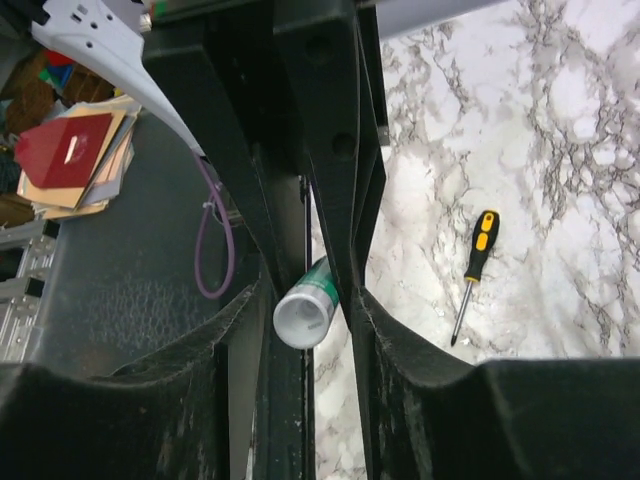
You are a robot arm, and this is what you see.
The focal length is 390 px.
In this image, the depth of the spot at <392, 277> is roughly four hundred seventy-six millimetres.
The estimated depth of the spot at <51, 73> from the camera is two thousand two hundred thirteen millimetres.
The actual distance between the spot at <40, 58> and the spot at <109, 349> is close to two thousand four hundred eighty-eight millimetres.
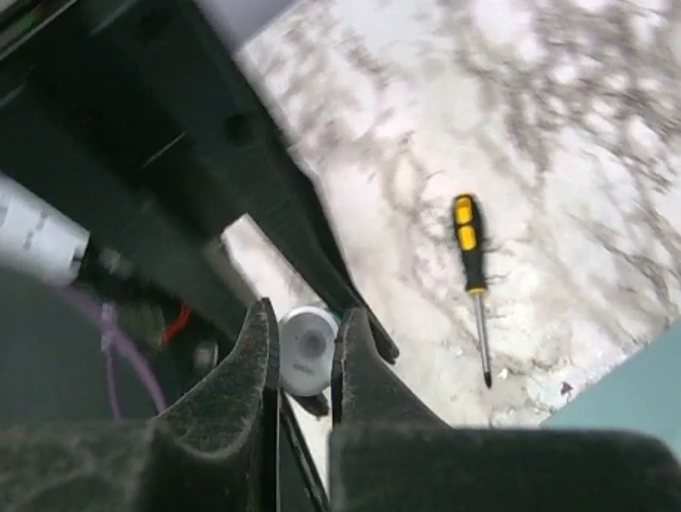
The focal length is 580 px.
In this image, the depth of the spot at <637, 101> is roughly four hundred sixty-three millimetres.
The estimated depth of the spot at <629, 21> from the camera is four hundred eighty-seven millimetres.
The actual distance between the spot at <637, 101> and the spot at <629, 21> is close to seventy-nine millimetres.
